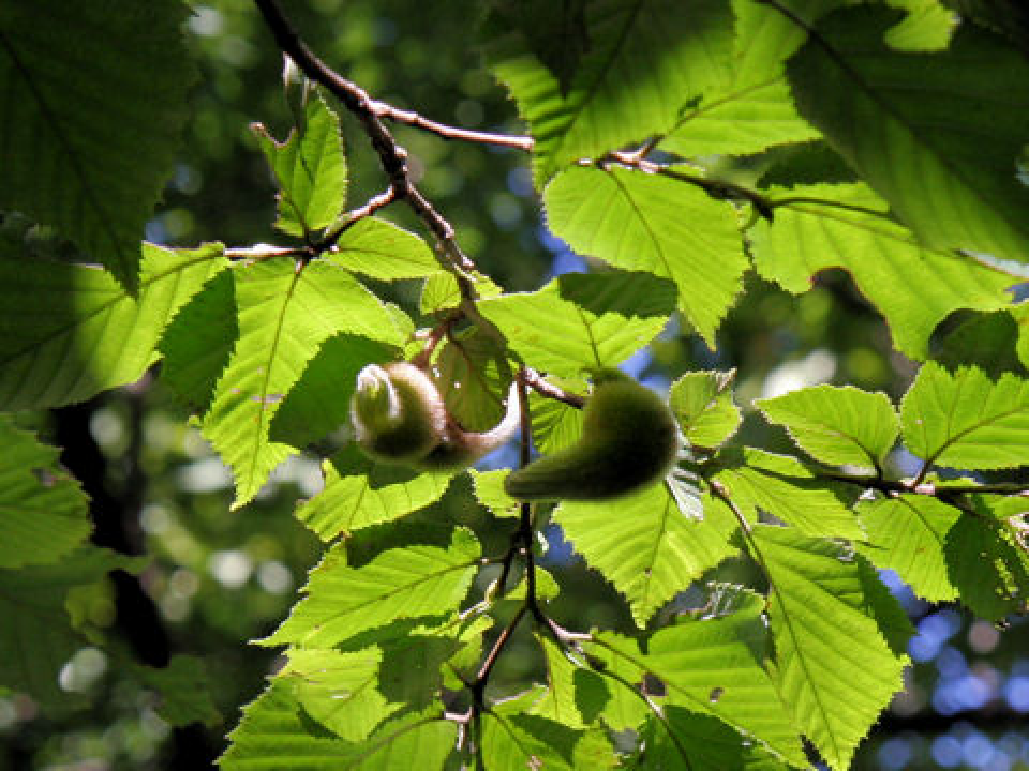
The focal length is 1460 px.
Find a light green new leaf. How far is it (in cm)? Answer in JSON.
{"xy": [871, 260], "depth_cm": 37.4}
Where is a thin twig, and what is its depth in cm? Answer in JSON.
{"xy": [451, 129], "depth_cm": 38.2}
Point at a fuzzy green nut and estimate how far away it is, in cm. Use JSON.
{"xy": [605, 448], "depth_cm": 34.2}
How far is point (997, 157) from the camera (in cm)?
30.3
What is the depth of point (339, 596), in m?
0.400
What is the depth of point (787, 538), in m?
0.405
